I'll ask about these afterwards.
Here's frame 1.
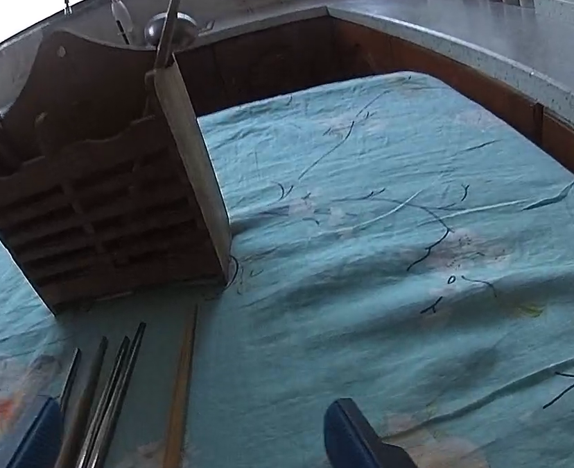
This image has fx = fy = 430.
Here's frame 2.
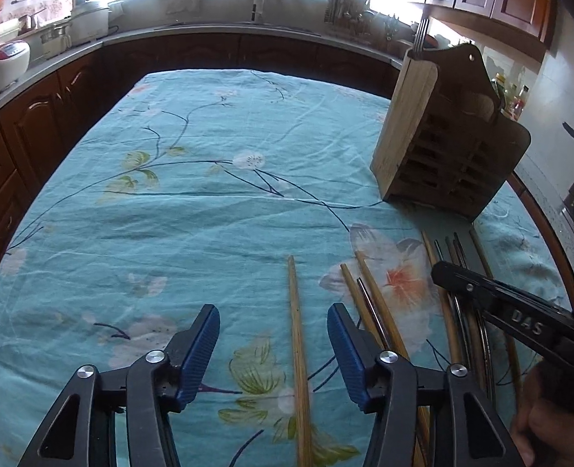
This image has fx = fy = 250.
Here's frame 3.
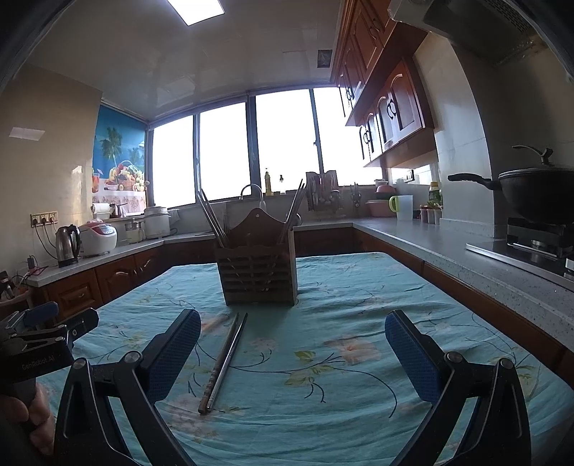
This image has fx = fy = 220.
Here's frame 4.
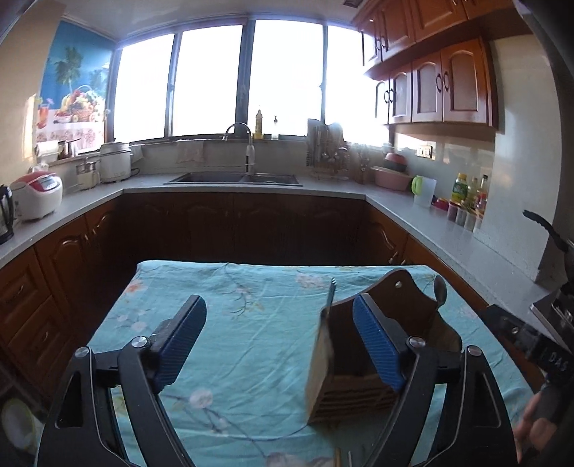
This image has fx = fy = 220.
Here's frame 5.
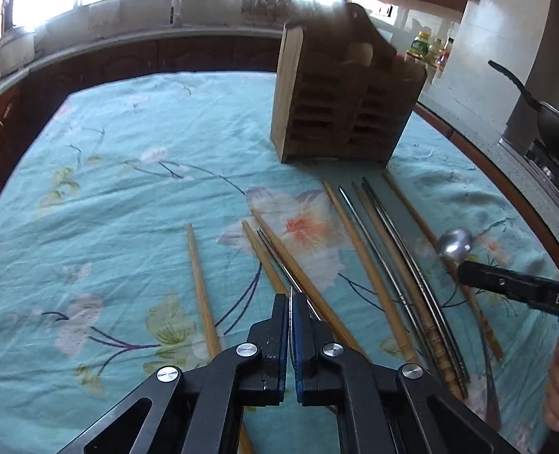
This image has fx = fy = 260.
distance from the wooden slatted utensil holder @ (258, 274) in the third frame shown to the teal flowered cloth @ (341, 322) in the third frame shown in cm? 17.6 cm
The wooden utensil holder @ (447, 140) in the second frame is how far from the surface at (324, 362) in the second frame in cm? 19.7 cm
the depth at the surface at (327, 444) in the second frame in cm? 9.5 cm
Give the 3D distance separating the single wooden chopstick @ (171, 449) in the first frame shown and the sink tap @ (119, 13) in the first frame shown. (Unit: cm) 163.7 cm
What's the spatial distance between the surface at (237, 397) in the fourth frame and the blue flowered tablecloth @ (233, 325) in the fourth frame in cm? 13.4 cm
